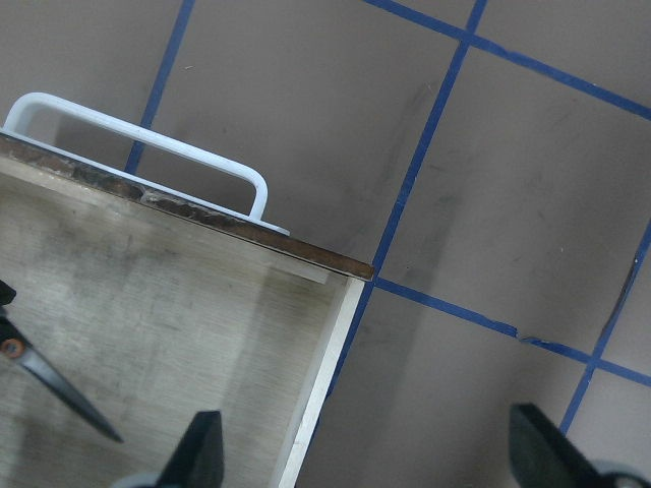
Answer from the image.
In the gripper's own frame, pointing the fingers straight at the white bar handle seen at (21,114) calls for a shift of 0.20 m left and 0.12 m up.
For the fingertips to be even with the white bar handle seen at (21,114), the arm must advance 0.14 m.
